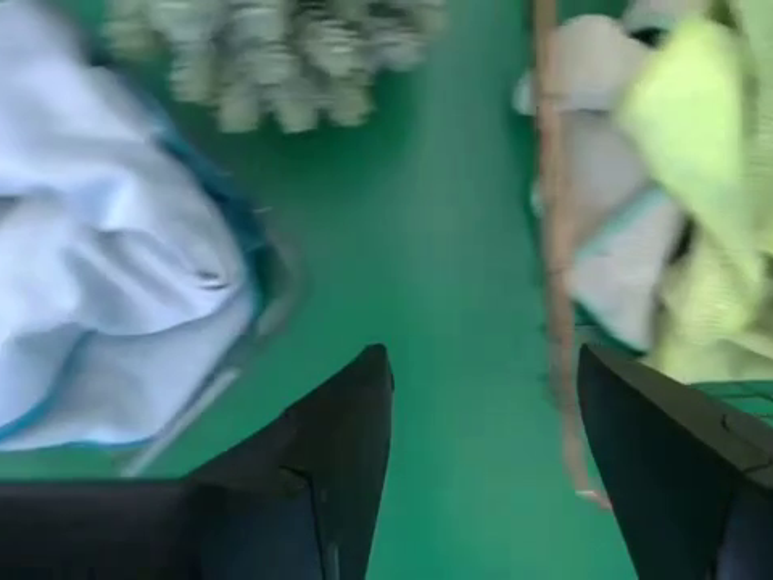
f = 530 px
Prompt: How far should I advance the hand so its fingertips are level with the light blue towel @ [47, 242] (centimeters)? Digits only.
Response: 10.4

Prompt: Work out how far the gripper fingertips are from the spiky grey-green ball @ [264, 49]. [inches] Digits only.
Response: 5.9

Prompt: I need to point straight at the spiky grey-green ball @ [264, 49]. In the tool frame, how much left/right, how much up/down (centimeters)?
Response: left: 7.2; up: 7.2

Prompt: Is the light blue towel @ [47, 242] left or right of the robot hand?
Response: left

